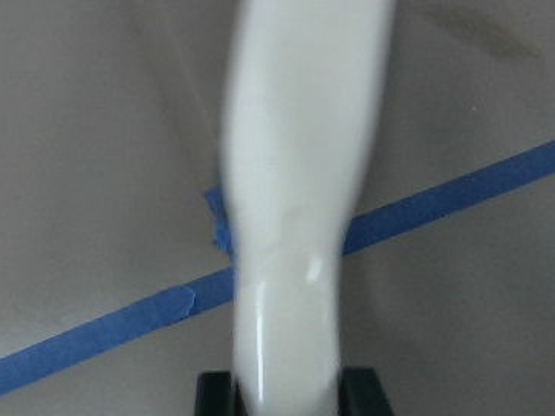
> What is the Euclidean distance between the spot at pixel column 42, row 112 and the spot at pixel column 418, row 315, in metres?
About 0.135 m apart.
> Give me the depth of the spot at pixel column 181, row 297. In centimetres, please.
Somewhere near 21.8 cm.
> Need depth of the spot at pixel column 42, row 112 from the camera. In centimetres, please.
Somewhere near 22.6 cm.
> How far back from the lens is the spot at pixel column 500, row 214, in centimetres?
Estimated at 23.5 cm.
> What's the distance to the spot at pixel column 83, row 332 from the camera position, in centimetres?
About 21.3 cm from the camera.
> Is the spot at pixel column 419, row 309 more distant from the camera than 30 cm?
No
